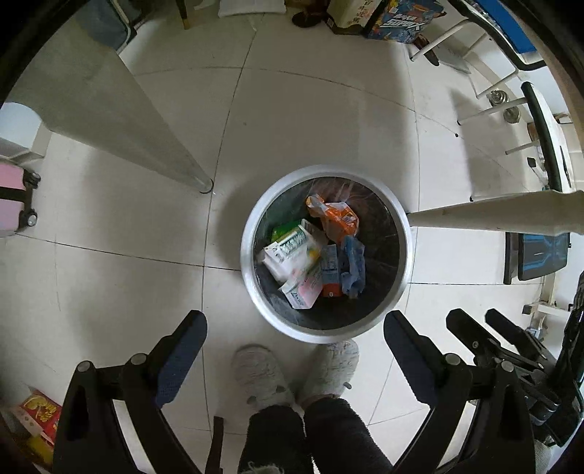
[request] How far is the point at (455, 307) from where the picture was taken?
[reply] roughly 659 millimeters
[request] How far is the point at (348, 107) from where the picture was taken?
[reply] roughly 552 millimeters
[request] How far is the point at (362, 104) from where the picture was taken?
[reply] roughly 558 millimeters
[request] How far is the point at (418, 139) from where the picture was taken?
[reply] roughly 594 millimeters
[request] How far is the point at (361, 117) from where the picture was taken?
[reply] roughly 559 millimeters
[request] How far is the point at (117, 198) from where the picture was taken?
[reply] roughly 461 millimeters
